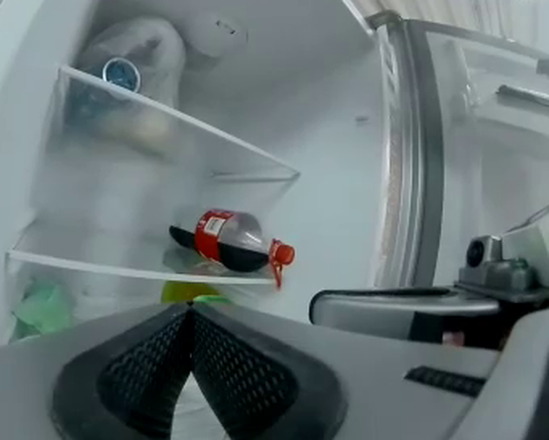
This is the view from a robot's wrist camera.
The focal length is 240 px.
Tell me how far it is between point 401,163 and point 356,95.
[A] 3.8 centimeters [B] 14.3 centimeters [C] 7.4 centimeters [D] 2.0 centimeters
[B] 14.3 centimeters
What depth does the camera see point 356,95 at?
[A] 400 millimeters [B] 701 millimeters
[A] 400 millimeters
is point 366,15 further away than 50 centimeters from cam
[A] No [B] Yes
[A] No
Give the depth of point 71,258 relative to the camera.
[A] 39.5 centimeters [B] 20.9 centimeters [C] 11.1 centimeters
[A] 39.5 centimeters
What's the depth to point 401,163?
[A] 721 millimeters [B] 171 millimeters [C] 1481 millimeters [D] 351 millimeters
[D] 351 millimeters
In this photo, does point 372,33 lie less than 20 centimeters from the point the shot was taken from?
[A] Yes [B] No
[B] No
